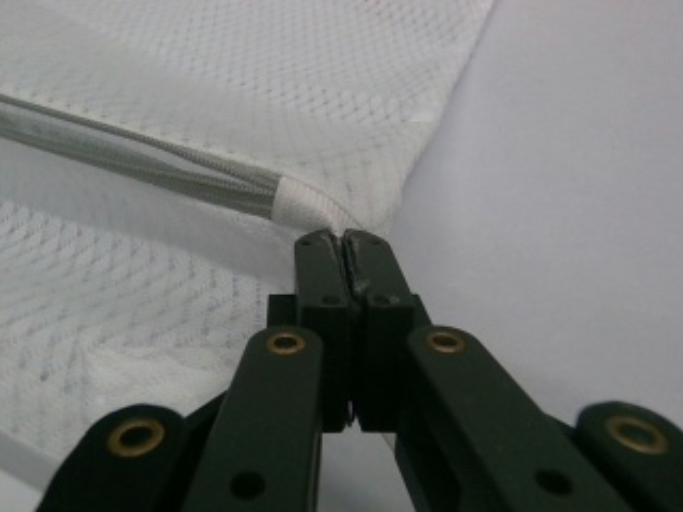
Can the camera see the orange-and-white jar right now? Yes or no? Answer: No.
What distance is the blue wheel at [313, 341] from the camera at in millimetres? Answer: I can't find the blue wheel in this picture.
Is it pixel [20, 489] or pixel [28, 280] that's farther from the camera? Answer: Pixel [28, 280].
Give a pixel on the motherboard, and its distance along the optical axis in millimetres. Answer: I can't tell, because I don't see any motherboard.
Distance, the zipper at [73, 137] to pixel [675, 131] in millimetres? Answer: Roughly 251 millimetres.
